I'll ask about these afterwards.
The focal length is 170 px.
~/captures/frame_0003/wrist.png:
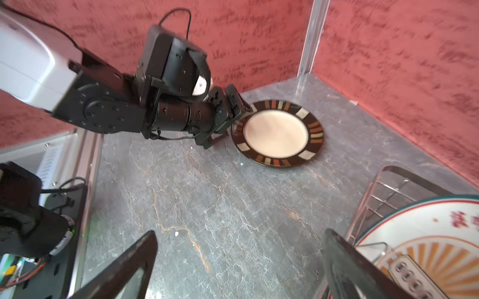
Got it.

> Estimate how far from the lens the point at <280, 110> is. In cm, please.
47.3 centimetres
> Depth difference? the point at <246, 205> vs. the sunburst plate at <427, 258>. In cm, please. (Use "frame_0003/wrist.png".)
15.5 centimetres
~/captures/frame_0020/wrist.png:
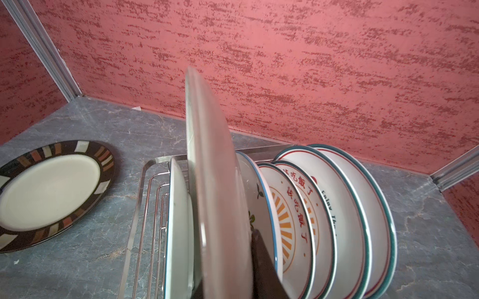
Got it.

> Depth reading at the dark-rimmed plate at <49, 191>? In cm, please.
33.2 centimetres
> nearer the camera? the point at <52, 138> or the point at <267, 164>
the point at <267, 164>
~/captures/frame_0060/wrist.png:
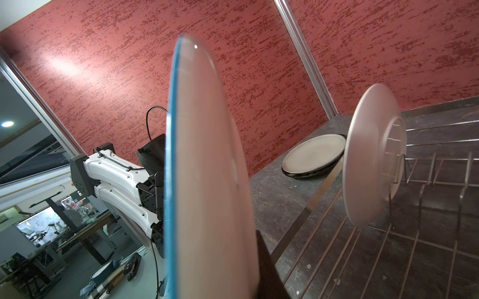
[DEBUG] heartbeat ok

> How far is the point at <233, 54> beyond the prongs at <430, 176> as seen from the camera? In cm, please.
43.0 centimetres
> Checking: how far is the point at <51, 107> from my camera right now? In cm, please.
64.3 centimetres
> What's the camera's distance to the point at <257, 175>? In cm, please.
72.1 centimetres
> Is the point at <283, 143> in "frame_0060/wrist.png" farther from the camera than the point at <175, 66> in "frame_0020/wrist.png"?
yes
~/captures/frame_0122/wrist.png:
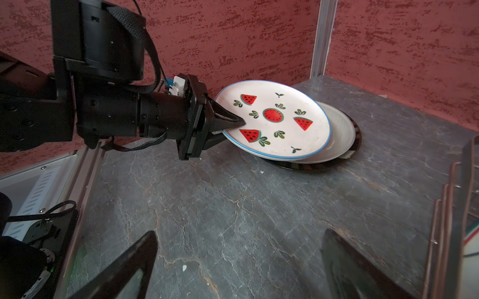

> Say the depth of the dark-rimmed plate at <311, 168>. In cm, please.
27.5 centimetres
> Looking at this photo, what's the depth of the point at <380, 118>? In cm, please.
38.1 centimetres
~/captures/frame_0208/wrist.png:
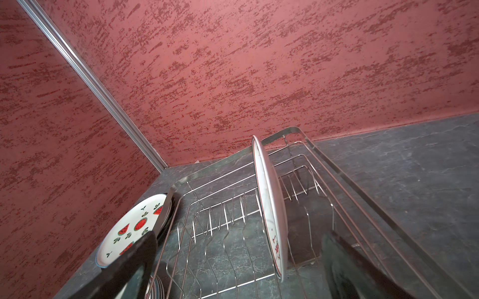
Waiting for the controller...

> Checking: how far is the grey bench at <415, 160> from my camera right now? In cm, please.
29.3 centimetres
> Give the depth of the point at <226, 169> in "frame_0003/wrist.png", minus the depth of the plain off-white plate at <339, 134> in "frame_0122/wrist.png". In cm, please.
6.0 centimetres
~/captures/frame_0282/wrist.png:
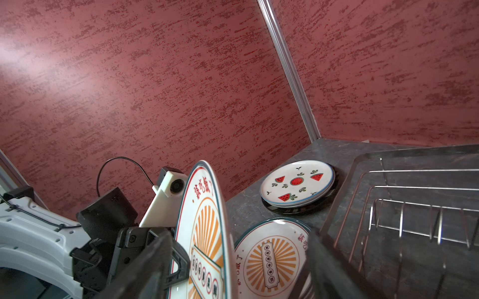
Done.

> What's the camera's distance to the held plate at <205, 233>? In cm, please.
14.7 centimetres
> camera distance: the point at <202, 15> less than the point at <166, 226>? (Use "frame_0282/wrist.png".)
no
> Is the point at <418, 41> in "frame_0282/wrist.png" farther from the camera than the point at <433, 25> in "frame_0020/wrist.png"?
yes
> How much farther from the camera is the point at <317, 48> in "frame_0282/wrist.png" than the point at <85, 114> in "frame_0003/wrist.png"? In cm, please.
40.4 centimetres
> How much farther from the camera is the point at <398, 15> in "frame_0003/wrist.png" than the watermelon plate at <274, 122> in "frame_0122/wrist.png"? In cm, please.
7.5 centimetres
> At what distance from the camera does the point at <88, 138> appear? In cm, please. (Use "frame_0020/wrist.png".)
44.6 centimetres
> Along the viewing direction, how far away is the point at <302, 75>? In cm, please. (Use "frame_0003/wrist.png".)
62.3 centimetres
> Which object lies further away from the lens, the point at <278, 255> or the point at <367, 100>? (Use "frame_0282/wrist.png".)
the point at <367, 100>
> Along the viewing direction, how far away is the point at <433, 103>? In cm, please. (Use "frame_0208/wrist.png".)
34.3 centimetres
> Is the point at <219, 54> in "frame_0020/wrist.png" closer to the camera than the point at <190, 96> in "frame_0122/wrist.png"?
no
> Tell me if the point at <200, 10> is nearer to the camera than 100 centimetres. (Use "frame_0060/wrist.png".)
yes
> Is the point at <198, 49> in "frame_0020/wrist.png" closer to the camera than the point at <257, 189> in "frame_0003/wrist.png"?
no
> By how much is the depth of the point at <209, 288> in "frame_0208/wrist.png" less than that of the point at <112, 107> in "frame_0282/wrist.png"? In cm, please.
28.7 centimetres
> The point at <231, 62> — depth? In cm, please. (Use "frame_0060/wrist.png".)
73.2 centimetres
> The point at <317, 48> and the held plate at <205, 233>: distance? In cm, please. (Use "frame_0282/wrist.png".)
65.5 centimetres
